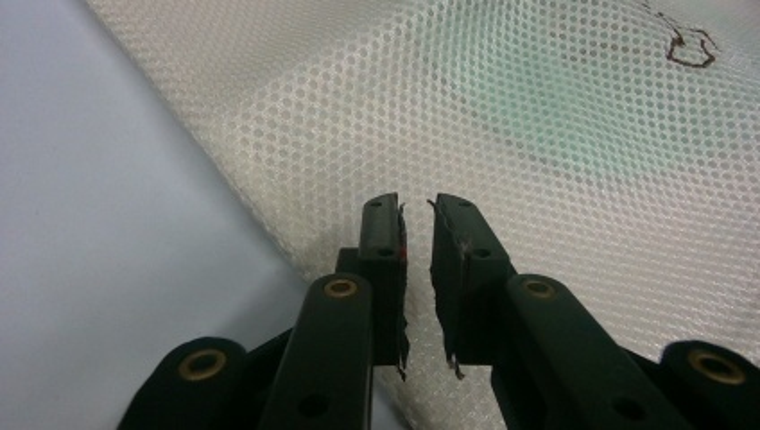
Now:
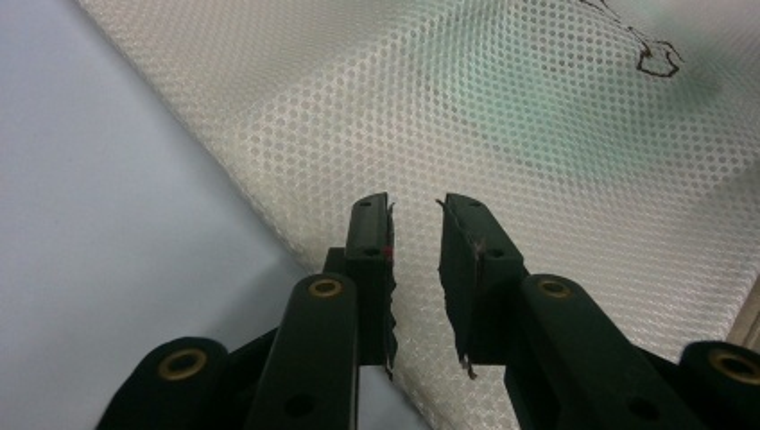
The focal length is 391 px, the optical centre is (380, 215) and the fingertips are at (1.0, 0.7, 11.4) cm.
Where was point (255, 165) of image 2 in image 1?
[244, 157]
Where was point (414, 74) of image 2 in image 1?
[421, 61]
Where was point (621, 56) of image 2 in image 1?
[649, 44]
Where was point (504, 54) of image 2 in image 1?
[519, 41]
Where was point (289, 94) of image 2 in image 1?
[283, 80]
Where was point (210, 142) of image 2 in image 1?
[197, 131]
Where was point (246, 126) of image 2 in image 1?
[236, 114]
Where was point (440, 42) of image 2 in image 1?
[449, 27]
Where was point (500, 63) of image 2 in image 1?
[515, 51]
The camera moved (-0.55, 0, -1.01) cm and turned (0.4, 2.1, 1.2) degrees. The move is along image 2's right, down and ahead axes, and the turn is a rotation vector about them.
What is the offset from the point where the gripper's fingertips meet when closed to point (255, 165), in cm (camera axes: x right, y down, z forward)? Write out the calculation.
Same point in image 1: (244, 157)
Lens distortion: small
Corrected for the turn = (244, 157) rotated by (-0.4, -2.1, -1.2) degrees = (227, 162)
Shift in x = 227 - 255 = -28 px
Pixels from centre = 227 - 380 = -153 px
Depth = (focal length · move right - pixels from centre · move ahead) / shift = (391 · (-0.55) - (-153) · (-1.01)) / (-28) = (-215.05 - 154.53) / (-28) = -369.58 / (-28) = 13.2 cm
Right of the camera = (x - centre x) · depth / focal length = (255 - 380) · 13.2 / 391 = -4.2 cm
Down from the camera = (y - centre y) · depth / focal length = (165 - 215) · 13.2 / 391 = -1.7 cm
Offset = (right, down, depth) - fingertips = (-4.2, -1.7, 13.2) - (1.0, 0.7, 11.4) = (-5.2, -2.4, 1.8) cm
If I closed now, would that point be between the fingertips? no
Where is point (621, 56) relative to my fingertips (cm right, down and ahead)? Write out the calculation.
Same point in image 1: (649, 44)
Lens distortion: small
Corrected for the turn = (649, 44) rotated by (-0.4, -2.1, -1.2) degrees = (624, 46)
Shift in y = 46 - 56 = -10 px
Pixels from centre = 46 - 215 = -169 px
Depth = (focal length · move down - pixels from centre · move ahead) / shift = (391 · 0 - (-169) · (-1.01)) / (-10) = (0 - 170.69) / (-10) = -170.69 / (-10) = 17.1 cm
Right of the camera ≈ 10.7 cm
Down from the camera ≈ -7.1 cm
Offset = (right, down, depth) - fingertips = (10.7, -7.1, 17.1) - (1.0, 0.7, 11.4) = (9.7, -7.8, 5.7) cm
If I closed now, would that point be between the fingertips? no
